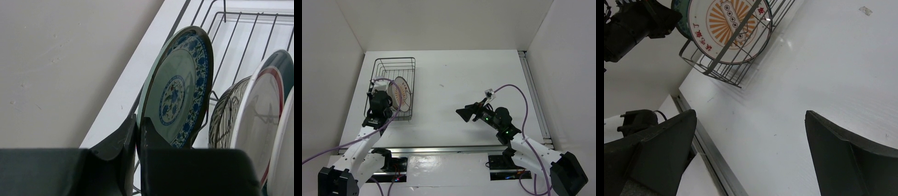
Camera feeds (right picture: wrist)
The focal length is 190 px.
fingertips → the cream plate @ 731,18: 34.9 cm
